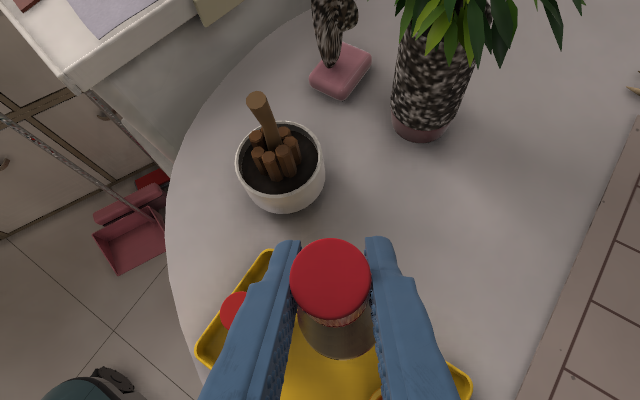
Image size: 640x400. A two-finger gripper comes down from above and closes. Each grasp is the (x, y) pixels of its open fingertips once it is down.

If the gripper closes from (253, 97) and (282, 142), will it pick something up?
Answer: Yes

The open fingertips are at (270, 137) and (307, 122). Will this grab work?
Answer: No

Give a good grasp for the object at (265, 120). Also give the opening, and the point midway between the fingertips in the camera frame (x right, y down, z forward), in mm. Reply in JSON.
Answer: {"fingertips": [[244, 130], [285, 115]], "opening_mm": 39, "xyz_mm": [-50, -70, 340]}

